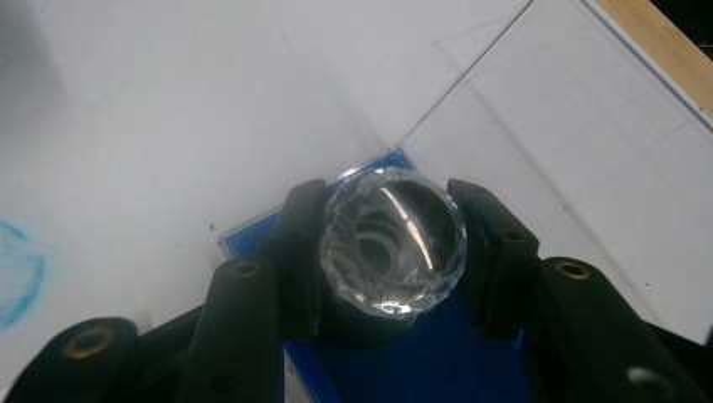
**Give the depth of the point at 629,262 relative to the camera.**
18.7 centimeters.

**Give the depth of the point at 66,227 relative to the camera.**
13.9 centimeters.

**Give the depth of the point at 316,31 relative to the camera.**
20.3 centimeters.

**Give the depth of the point at 596,167 relative to the camera.**
20.8 centimeters.

**Give the depth of the point at 202,66 relative to the camera.**
17.9 centimeters.

**Give the depth of the point at 523,207 relative to the camera.**
18.6 centimeters.

